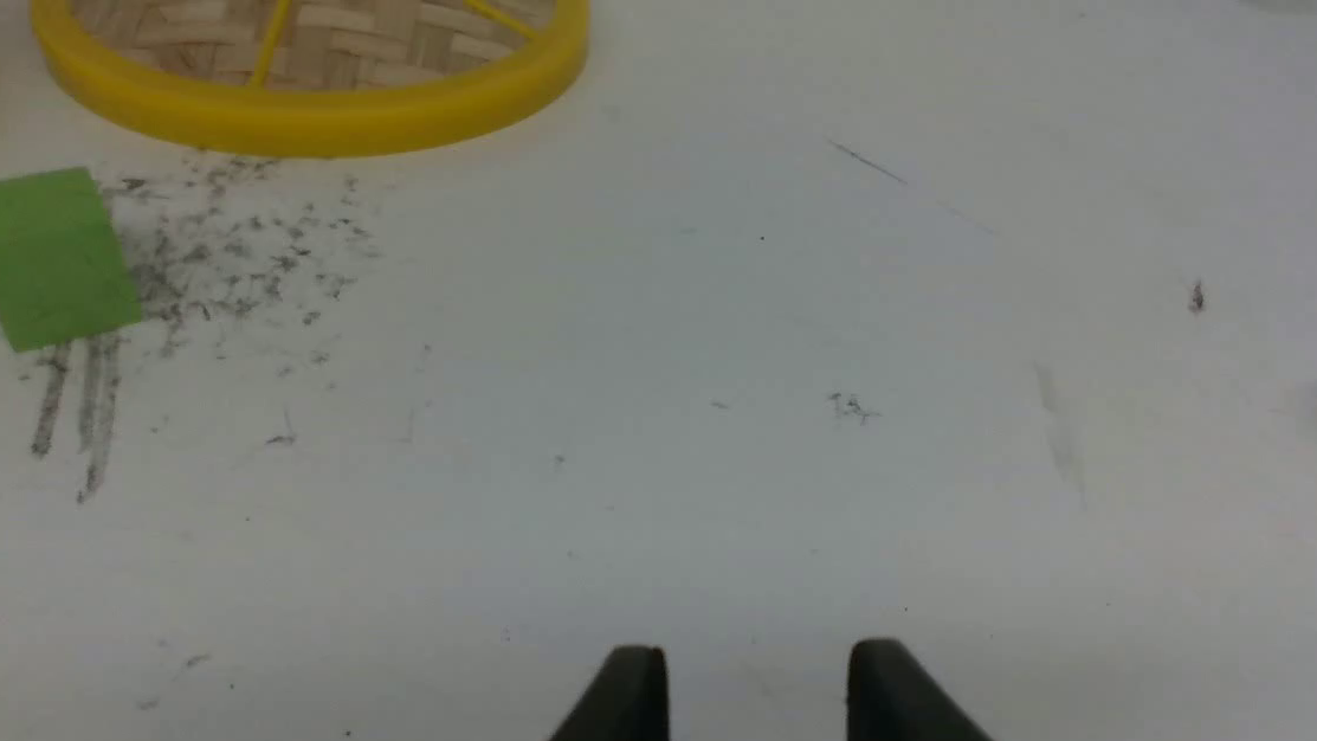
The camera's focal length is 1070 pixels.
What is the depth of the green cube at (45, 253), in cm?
25.5
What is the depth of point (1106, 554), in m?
0.267
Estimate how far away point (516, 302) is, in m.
0.308
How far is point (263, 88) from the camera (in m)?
0.344
